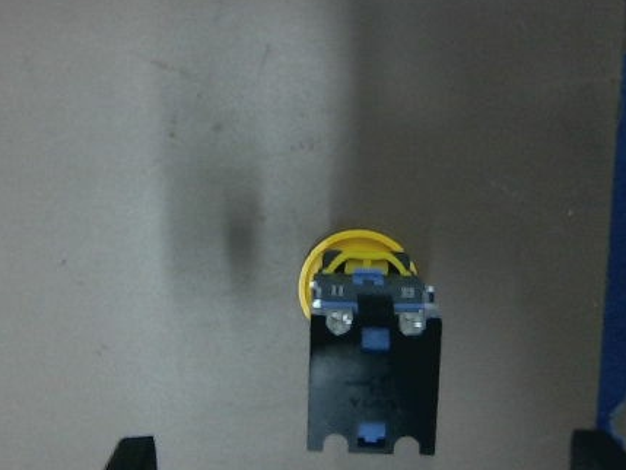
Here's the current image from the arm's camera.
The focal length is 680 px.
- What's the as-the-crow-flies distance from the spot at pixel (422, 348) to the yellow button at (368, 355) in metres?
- 0.012 meters.
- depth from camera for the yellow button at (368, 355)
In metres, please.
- 0.153 meters.
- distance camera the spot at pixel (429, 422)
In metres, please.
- 0.155 meters.
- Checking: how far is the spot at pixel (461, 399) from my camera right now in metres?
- 0.233 meters.
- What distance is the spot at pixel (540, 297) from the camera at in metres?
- 0.225 meters.
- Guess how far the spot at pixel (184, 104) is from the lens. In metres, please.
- 0.213 meters.
